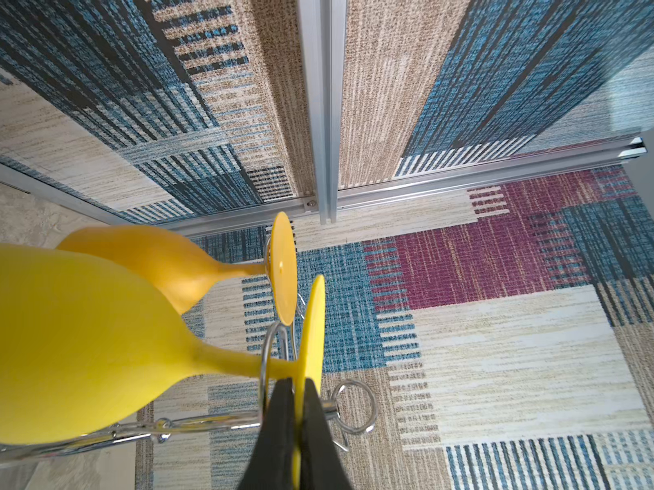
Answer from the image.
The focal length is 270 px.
Of the spot at x=128, y=143 and the spot at x=282, y=404, the one farther from the camera is the spot at x=128, y=143.
The spot at x=566, y=36 appears at a camera distance of eleven inches.
Taking the spot at x=264, y=71 as the reference, the spot at x=512, y=104 is farther away by five inches.
The spot at x=512, y=104 and the spot at x=264, y=71 are thirteen inches apart.
